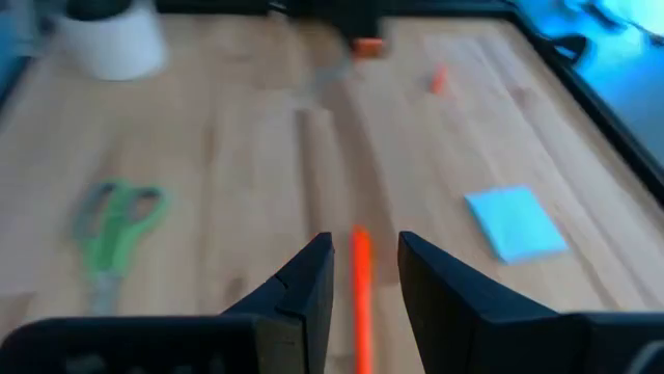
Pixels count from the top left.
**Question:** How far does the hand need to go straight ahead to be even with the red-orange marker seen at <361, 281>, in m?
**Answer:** 0.151 metres in the pointing direction.

